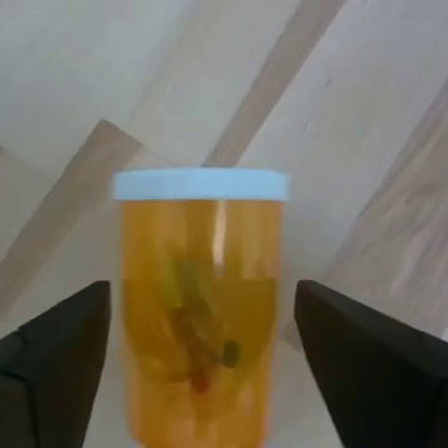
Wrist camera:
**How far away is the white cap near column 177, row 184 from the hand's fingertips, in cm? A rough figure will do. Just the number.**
4

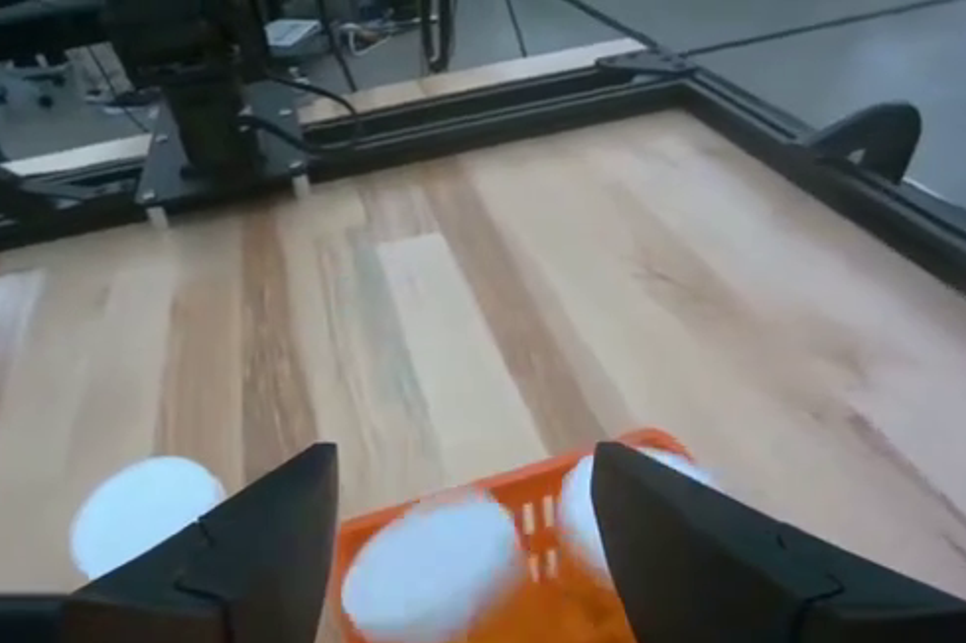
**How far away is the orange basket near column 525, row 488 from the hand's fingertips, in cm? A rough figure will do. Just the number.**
9

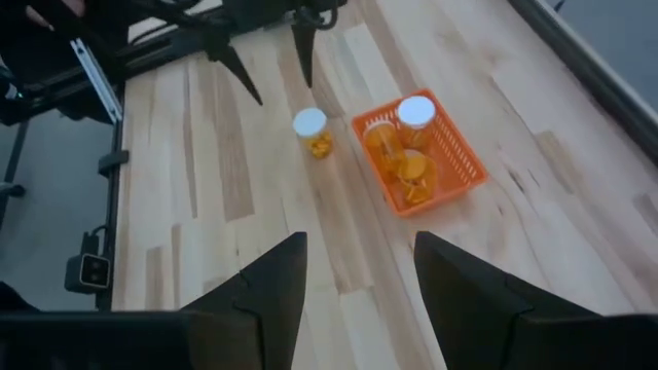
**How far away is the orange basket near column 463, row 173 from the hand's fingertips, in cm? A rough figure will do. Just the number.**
34

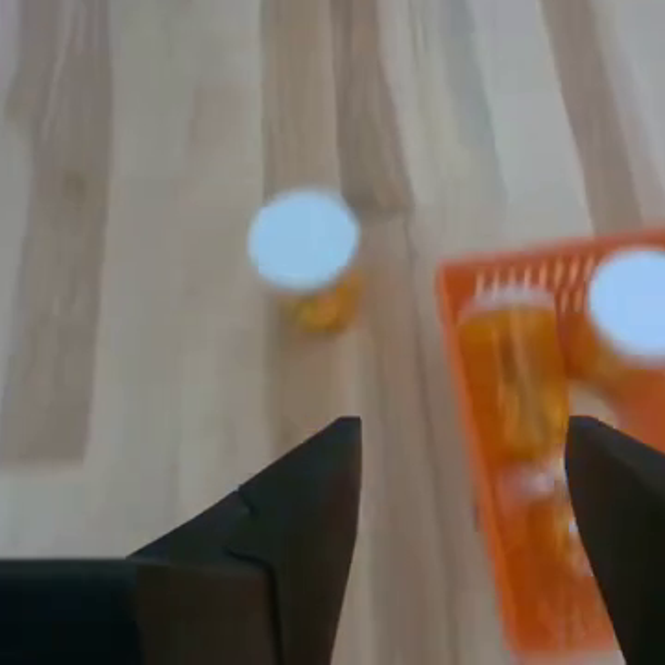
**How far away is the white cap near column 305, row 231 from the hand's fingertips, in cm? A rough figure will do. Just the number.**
16

